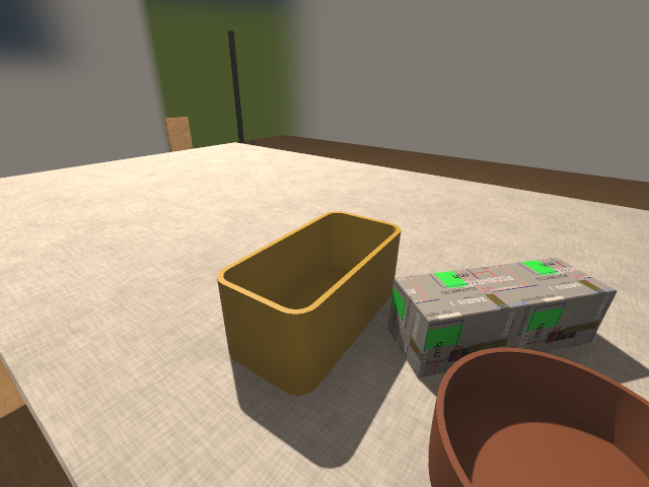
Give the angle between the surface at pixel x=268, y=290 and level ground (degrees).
90 degrees
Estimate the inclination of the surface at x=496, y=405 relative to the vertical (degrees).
90 degrees
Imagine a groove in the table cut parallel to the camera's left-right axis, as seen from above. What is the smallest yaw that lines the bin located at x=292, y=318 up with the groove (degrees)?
57 degrees
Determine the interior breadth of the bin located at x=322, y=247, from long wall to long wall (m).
0.083 m
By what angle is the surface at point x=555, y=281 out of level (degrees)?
0 degrees
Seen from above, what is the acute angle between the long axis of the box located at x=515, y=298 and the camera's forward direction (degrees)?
76 degrees
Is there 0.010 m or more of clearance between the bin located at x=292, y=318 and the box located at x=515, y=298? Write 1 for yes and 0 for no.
1
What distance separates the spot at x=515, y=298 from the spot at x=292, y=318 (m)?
0.184 m
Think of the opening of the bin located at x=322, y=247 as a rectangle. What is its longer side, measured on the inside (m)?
0.176 m
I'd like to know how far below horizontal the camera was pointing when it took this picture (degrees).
26 degrees
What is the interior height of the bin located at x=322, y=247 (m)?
0.074 m
